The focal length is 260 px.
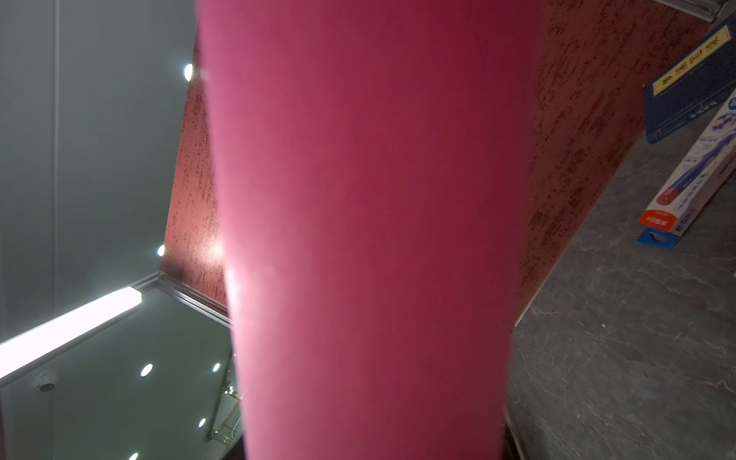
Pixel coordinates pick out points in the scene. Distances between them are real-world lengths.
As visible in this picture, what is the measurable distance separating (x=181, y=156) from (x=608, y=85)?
3.259 ft

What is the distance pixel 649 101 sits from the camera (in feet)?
1.425

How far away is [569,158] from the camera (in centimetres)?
53.4

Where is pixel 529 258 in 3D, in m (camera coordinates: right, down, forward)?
(0.383, 0.073, 0.594)

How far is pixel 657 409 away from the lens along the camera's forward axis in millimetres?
275

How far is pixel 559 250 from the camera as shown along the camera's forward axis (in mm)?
579

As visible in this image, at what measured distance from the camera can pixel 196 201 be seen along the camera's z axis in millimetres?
728

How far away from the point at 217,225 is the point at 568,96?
34.76 inches

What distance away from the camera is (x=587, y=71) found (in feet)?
1.626

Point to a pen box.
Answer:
[692,175]

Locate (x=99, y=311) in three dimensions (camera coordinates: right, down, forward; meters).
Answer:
(-0.636, 0.194, 0.621)

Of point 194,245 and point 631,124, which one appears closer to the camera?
point 631,124

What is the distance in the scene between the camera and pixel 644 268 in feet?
1.132

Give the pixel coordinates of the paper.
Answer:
[367,200]

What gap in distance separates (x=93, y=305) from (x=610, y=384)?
1.014m

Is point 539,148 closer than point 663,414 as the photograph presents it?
No

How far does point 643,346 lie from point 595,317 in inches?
2.93

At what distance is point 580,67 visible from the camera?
49.6 centimetres

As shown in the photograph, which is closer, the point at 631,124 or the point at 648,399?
the point at 648,399
